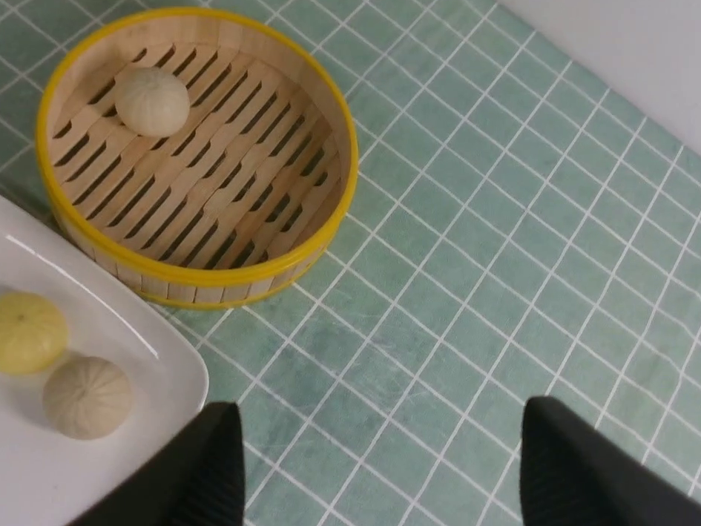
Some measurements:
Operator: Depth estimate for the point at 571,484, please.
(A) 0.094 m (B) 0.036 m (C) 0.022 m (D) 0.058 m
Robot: (A)
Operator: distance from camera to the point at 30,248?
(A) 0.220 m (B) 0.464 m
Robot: (B)
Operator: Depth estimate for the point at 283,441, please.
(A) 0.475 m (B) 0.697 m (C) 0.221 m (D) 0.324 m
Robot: (A)
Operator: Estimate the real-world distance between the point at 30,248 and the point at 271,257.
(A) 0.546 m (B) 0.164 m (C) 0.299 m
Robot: (B)
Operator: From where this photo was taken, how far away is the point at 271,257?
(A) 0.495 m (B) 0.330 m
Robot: (A)
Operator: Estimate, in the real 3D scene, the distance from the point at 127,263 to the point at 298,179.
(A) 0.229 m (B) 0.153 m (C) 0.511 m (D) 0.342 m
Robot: (B)
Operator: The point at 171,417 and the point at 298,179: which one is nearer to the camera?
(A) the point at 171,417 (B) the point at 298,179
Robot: (A)
